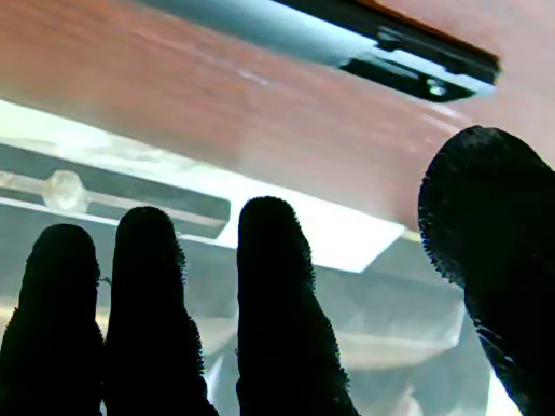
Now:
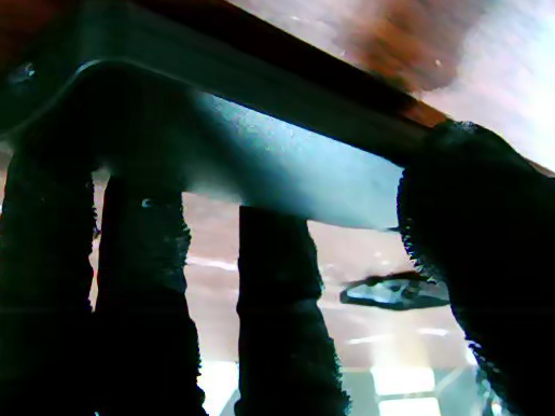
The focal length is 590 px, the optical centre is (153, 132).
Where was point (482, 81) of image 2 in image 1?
out of view
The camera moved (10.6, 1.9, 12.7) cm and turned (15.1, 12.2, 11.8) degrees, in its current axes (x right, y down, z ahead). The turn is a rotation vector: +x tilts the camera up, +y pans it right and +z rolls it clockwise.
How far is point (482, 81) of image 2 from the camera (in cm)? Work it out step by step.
In image 1: out of view, so can't triangulate
Depth ≈ 10.5 cm
